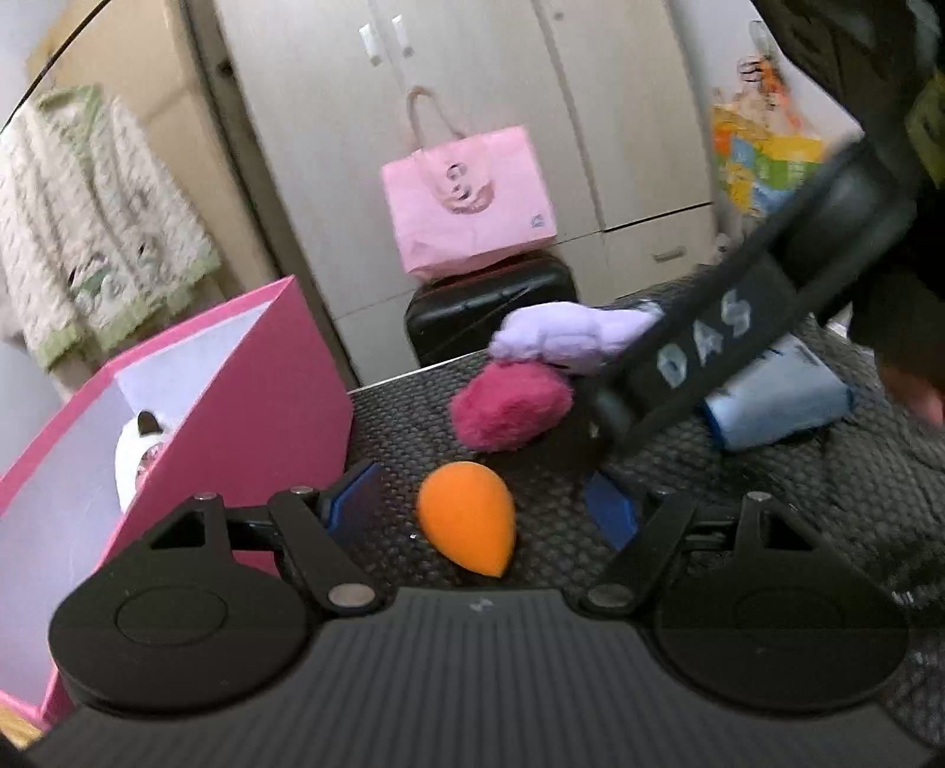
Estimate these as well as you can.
1. Would the part of the pink box at pixel (237, 402) survive a crop that discards the right half of the image?
yes
2. If a person has spotted the orange egg-shaped sponge at pixel (466, 519), is looking leftward in the picture the right advice for finding the blue-and-white tissue pack at pixel (779, 402)?
no
